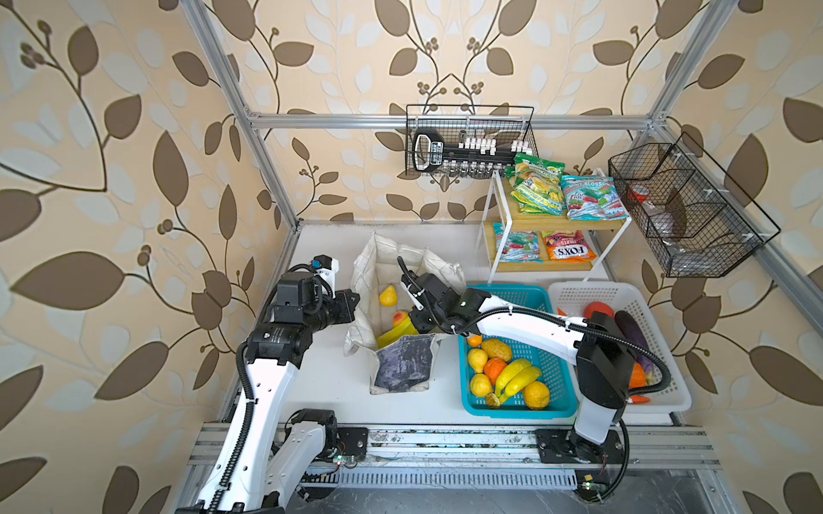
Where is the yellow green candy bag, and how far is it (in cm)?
(539, 184), 76.6 cm
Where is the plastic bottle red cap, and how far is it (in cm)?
(638, 193), 82.4 cm
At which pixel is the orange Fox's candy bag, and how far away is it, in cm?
(566, 247), 91.0 cm
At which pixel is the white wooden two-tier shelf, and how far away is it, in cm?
(580, 222), 75.7 cm
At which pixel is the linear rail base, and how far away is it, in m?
(404, 457), 0.741 m
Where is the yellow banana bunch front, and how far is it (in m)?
(515, 376), 0.787 m
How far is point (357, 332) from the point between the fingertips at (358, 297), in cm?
8.6
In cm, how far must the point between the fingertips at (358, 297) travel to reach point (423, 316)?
15.9
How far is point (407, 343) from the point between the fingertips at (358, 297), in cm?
16.0
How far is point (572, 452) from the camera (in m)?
0.732
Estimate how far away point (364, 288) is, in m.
0.790
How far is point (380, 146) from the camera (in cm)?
101.3
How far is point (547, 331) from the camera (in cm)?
50.5
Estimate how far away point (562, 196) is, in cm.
80.2
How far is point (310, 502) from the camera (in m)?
0.685
